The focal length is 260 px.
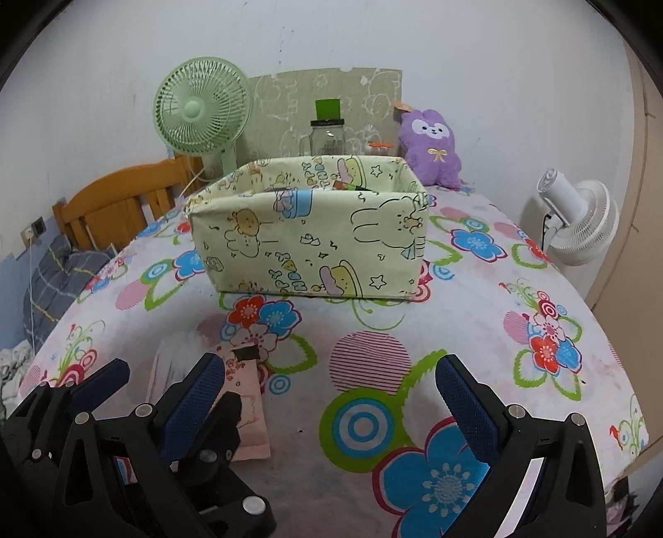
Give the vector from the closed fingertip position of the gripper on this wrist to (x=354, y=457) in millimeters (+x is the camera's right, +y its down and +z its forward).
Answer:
(13, 63, -9)

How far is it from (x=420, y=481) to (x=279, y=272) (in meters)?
0.186

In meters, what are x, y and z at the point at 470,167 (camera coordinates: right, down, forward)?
(0.399, -0.329, 0.588)

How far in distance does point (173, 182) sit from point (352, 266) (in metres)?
0.704

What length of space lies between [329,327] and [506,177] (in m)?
0.746

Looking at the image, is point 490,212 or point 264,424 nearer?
point 264,424

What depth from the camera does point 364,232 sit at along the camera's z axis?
17.8cm

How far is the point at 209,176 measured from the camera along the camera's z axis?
641 millimetres

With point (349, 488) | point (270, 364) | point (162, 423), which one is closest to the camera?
point (162, 423)

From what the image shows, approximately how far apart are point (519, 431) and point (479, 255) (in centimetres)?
26.7

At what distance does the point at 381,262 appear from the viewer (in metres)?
0.193

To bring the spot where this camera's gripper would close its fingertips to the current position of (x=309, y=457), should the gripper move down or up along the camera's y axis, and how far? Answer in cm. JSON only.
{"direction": "down", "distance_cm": 6.4}

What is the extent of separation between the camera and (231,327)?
0.677ft

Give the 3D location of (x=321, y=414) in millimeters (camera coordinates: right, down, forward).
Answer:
(-5, 81, 145)

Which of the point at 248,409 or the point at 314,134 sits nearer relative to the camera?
the point at 248,409

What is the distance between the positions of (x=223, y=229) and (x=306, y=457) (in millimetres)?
174

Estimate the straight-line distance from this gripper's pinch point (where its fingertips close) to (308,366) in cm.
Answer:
5.3

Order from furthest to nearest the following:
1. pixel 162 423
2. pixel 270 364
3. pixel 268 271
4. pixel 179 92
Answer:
pixel 179 92 → pixel 268 271 → pixel 270 364 → pixel 162 423

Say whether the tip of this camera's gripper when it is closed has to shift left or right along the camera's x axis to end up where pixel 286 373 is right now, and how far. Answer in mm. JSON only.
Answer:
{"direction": "left", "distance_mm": 31}

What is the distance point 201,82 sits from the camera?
31.2 centimetres

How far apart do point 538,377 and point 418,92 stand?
2.156 ft

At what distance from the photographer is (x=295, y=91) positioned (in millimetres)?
505

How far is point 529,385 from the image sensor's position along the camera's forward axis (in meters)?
0.136

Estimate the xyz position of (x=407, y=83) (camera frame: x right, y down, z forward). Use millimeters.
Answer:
(196, -502, 470)

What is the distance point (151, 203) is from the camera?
0.666 meters

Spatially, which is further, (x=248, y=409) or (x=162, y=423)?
(x=248, y=409)

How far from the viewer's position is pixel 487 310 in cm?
20.2
